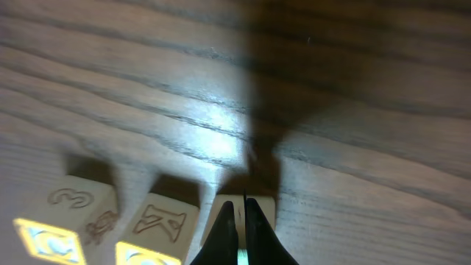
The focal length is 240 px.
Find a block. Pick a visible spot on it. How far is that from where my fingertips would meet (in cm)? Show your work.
Where the fingertips would meet: pixel (232, 218), depth ≈ 9.5 cm
Block: pixel (62, 228), depth ≈ 10.6 cm
Ahead = object depth - fingertip depth = 10.6 - 9.5 = 1.1 cm
Right of the fingertips ≈ -7.6 cm
Down from the fingertips ≈ 0.9 cm
Distance = sqrt(ahead^2 + right^2 + down^2) = sqrt(1.1^2 + (-7.6)^2 + 0.9^2) = 7.7 cm
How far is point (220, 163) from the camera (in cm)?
11.1
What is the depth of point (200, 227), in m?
0.136
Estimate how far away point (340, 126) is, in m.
0.092
